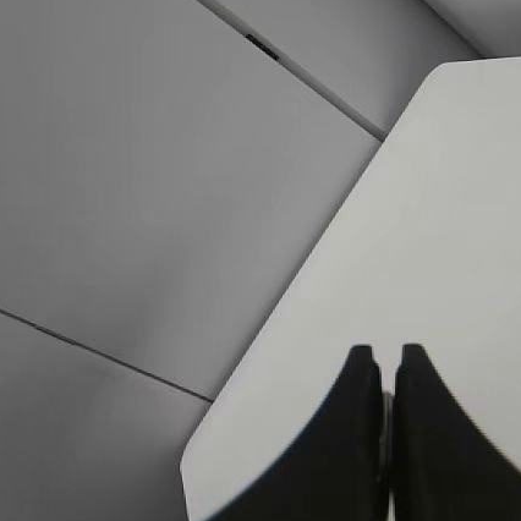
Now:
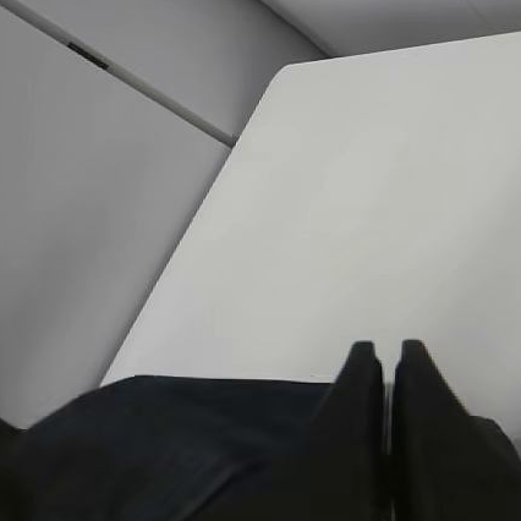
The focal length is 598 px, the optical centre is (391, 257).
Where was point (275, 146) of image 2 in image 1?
[428, 143]
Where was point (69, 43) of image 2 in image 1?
[247, 34]
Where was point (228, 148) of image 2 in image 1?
[378, 142]
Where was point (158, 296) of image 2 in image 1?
[301, 277]
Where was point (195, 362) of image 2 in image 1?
[338, 345]
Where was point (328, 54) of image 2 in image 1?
[484, 54]
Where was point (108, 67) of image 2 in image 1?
[279, 59]
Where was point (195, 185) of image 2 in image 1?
[343, 174]
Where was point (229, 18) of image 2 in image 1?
[390, 15]
